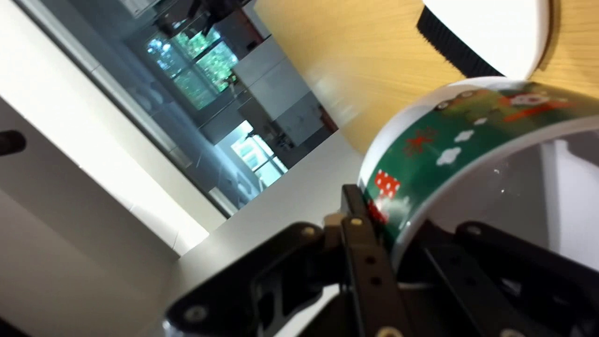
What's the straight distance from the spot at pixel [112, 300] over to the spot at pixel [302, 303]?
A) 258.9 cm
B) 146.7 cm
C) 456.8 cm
A) 258.9 cm
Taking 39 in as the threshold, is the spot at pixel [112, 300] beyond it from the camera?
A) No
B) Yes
B) Yes
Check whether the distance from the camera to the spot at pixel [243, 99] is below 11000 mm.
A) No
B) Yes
B) Yes
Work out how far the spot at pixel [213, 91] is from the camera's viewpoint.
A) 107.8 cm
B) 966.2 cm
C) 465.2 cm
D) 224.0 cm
C) 465.2 cm
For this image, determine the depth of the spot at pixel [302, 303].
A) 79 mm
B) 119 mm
B) 119 mm
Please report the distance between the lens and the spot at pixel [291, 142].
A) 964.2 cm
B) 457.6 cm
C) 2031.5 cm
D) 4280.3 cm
B) 457.6 cm
